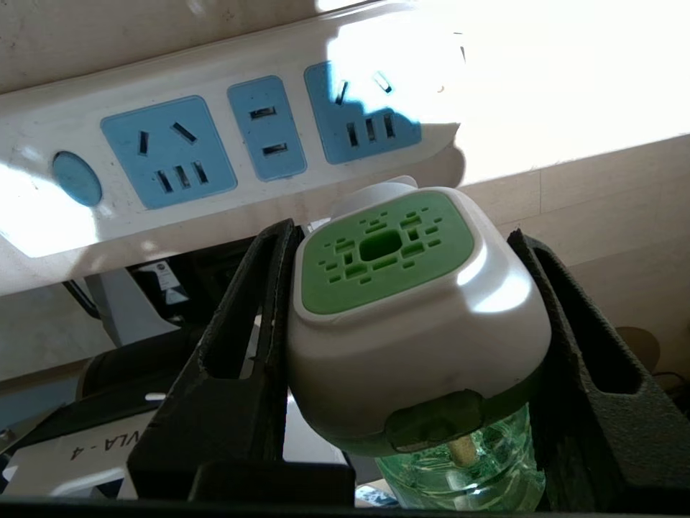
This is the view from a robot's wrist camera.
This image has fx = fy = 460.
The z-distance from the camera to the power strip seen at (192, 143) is 6 inches.
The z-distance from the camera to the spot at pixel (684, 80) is 7 inches.
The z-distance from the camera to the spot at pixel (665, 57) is 7 inches.
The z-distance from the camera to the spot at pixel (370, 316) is 3 inches.
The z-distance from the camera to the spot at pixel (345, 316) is 3 inches.
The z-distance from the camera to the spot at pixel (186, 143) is 6 inches.
